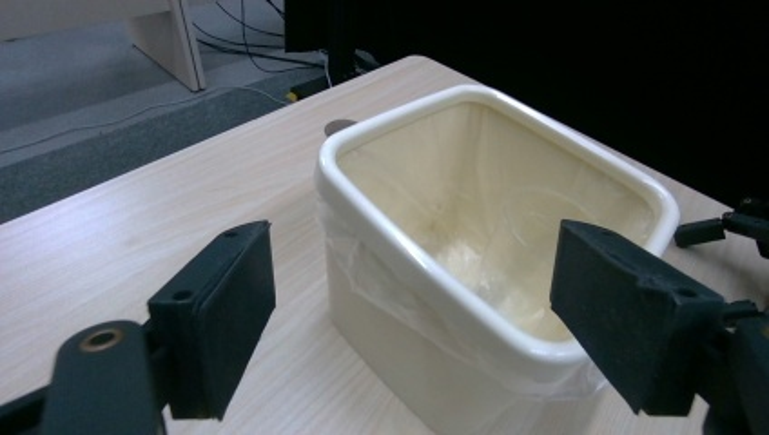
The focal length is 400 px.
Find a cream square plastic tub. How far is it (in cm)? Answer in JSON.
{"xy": [456, 176], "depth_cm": 32.3}
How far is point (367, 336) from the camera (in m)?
0.26
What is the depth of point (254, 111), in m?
1.58
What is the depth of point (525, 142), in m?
0.27
